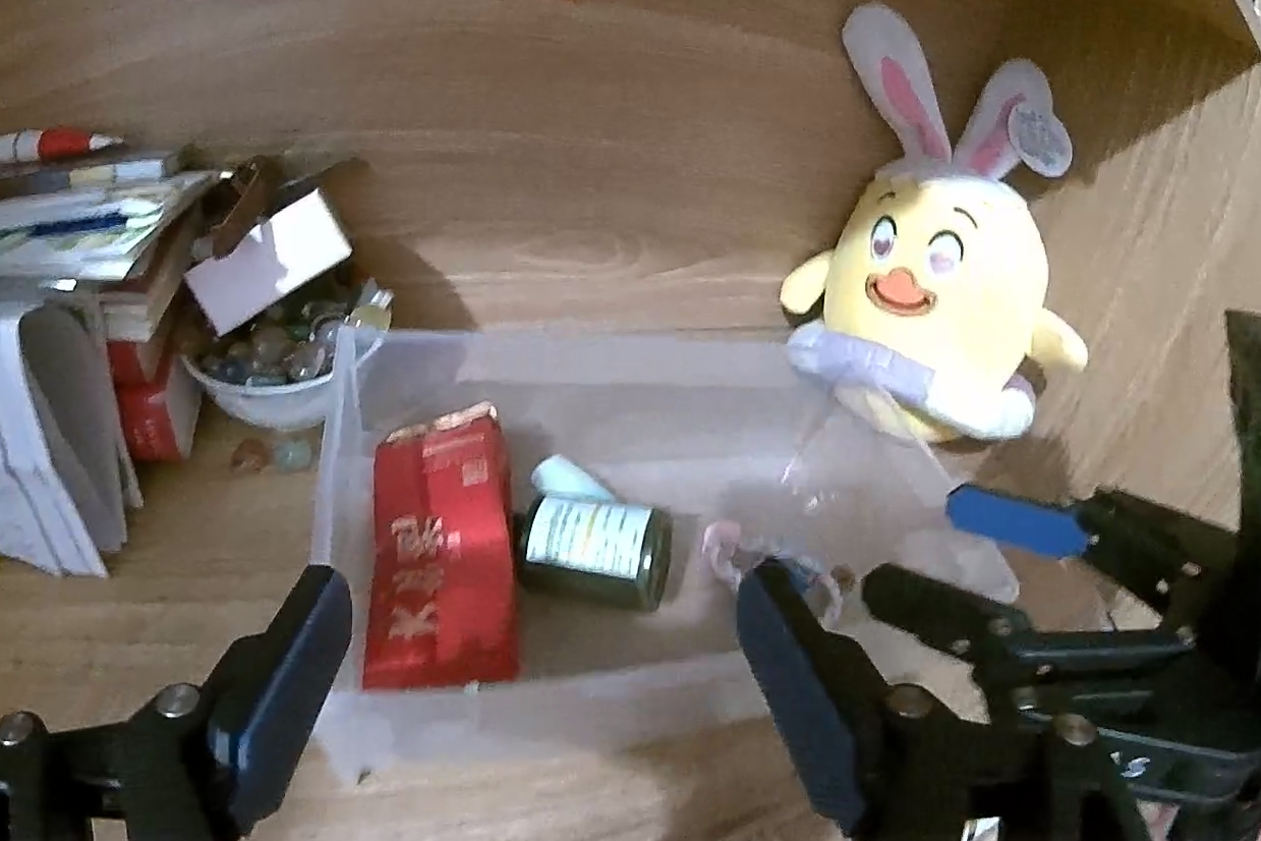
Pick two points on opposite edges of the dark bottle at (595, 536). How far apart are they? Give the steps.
Physical size ≈ 3.8 cm
Edges: (584, 599), (602, 499)
Apparent size = sqrt((602 - 584)^2 + (599 - 499)^2) = 102 px
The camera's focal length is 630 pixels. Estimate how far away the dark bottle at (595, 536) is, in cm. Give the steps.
Distance = focal length * physical size / apparent size = 630 * 3.8 / 102 = 23.5 cm
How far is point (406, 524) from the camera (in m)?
0.237
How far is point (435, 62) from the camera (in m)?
0.277
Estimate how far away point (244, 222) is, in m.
0.230
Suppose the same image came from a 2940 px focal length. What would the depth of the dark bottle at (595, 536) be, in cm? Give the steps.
Distance = focal length * physical size / apparent size = 2940 * 3.8 / 102 = 109.5 cm
